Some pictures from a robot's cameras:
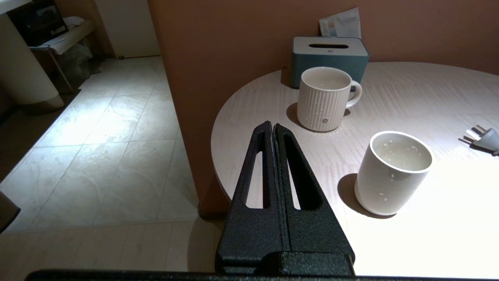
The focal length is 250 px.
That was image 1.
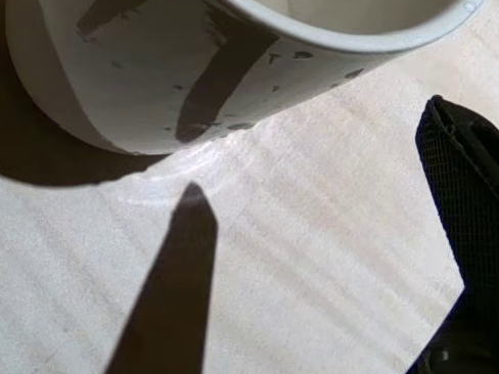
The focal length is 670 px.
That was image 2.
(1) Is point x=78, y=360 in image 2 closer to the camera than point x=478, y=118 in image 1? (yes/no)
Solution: yes
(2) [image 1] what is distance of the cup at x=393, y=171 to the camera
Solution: 294 mm
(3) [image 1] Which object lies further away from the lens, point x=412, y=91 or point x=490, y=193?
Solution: point x=412, y=91
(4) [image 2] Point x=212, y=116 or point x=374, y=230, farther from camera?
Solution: point x=374, y=230
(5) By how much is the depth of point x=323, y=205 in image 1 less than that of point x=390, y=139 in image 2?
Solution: 150 mm
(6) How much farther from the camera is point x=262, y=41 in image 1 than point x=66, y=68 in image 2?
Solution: 560 mm
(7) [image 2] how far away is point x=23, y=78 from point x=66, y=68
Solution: 32 mm
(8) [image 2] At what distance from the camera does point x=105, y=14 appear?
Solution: 110 mm
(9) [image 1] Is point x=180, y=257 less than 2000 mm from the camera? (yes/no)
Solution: yes
